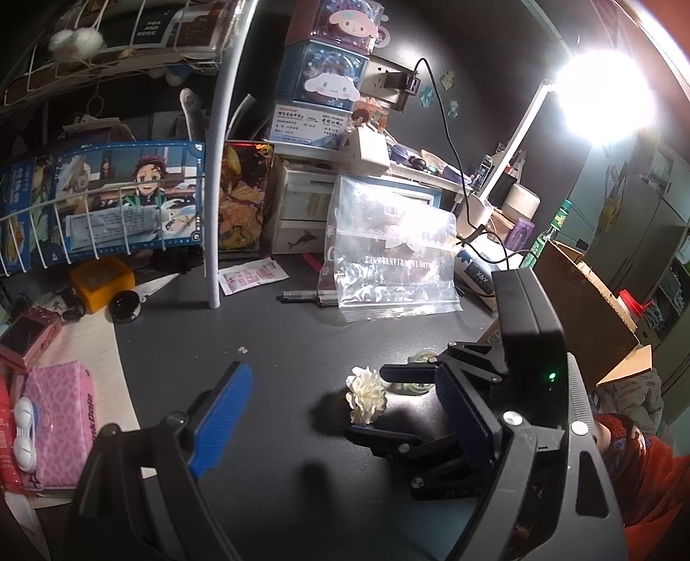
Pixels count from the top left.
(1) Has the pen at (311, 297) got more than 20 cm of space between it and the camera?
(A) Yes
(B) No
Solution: A
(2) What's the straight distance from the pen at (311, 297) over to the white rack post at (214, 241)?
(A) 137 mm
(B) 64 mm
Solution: A
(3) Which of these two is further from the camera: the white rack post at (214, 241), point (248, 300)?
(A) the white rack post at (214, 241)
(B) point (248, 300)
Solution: B
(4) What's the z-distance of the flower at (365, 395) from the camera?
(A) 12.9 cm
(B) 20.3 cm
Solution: B
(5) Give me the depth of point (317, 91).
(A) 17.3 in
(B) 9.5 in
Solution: B
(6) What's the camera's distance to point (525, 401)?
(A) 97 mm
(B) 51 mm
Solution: A
